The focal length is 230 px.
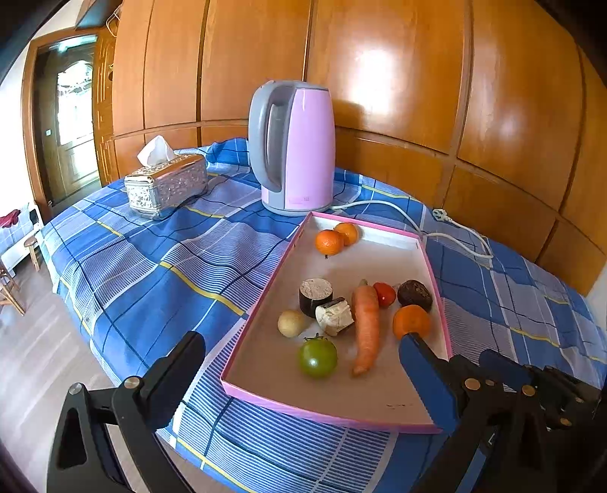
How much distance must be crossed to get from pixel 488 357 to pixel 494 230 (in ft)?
1.649

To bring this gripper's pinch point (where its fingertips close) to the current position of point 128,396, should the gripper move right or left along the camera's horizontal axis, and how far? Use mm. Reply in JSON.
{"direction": "left", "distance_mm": 58}

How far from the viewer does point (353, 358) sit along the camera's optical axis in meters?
0.201

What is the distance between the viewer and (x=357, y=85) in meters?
0.418

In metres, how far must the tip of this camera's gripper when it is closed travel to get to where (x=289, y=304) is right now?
0.117

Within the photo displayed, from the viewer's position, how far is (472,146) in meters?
0.381

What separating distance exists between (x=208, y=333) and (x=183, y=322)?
0.113 ft

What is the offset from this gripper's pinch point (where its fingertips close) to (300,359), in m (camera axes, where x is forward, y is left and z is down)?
(0.046, 0.001, 0.041)

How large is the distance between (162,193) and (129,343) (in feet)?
1.007

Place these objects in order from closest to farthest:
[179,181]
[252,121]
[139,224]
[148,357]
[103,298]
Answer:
1. [148,357]
2. [103,298]
3. [252,121]
4. [139,224]
5. [179,181]

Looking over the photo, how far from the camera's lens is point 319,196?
1.344ft

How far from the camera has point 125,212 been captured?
0.425 meters

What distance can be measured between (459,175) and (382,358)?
489 mm

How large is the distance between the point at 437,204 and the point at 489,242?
0.552ft

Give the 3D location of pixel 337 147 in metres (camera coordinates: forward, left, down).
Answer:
(0.528, -0.088, -0.293)

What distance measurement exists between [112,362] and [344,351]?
24.8 cm

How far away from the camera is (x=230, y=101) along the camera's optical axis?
1.806 feet

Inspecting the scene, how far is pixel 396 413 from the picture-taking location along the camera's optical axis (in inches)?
6.10

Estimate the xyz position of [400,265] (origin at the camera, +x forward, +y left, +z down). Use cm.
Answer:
(32.3, -14.5, 0.1)

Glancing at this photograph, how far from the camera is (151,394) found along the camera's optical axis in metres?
0.057

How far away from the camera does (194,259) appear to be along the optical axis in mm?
301

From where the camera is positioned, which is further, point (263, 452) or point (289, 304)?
point (289, 304)

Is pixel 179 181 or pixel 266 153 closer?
pixel 266 153

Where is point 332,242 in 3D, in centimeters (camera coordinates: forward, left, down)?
(31.0, -4.2, -3.0)

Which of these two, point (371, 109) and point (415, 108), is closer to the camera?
point (415, 108)

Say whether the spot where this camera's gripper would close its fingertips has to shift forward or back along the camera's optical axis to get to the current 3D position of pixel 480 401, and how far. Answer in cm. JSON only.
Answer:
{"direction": "back", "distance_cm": 7.9}

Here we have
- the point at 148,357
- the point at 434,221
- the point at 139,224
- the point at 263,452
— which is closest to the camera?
the point at 263,452
